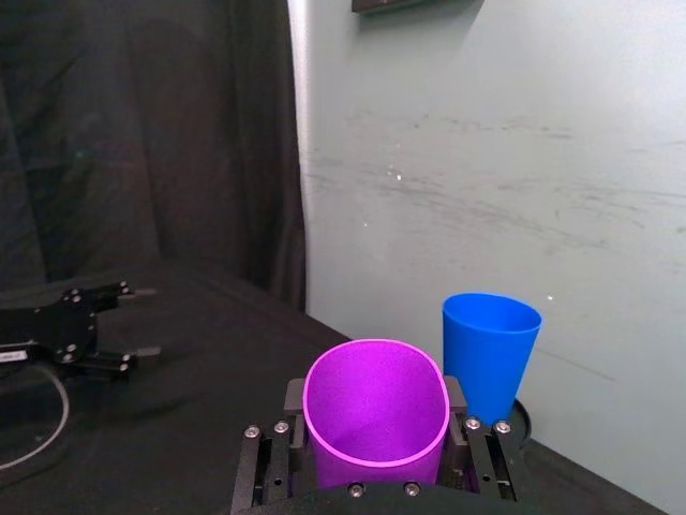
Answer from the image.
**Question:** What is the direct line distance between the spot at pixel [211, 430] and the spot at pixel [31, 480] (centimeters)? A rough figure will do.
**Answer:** 15 cm

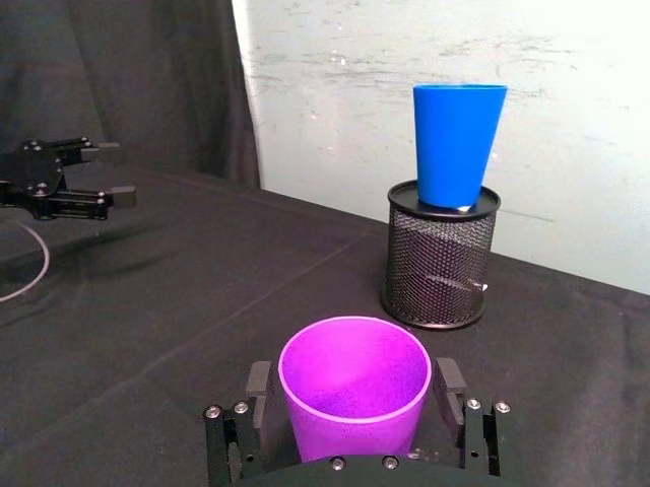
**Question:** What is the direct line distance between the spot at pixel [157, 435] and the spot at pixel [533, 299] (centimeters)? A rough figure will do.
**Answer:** 31 cm

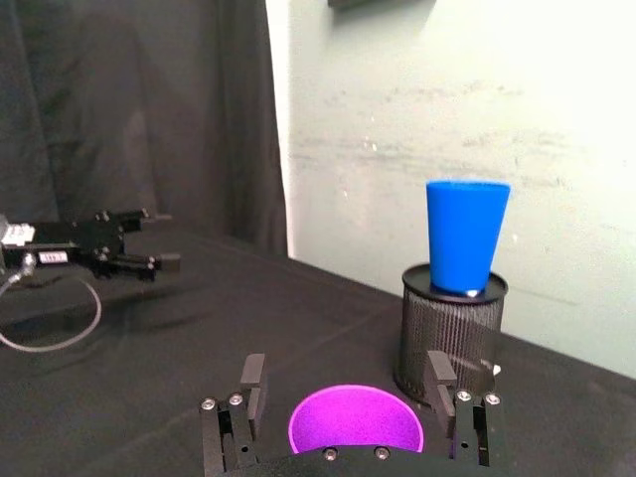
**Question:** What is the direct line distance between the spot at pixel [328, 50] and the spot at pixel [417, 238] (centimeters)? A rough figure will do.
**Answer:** 49 cm

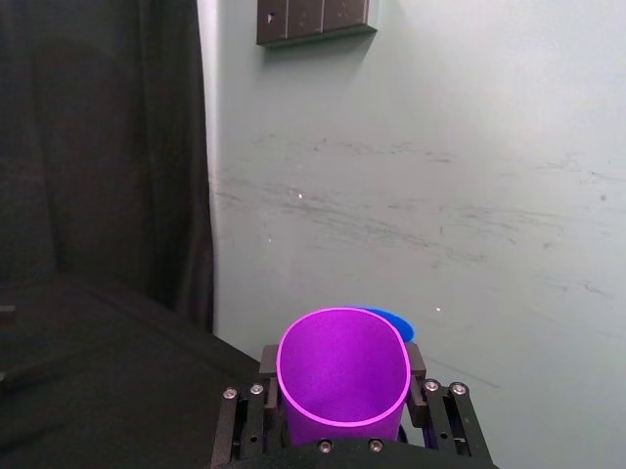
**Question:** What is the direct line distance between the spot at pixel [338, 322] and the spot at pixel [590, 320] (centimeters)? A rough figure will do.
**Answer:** 48 cm

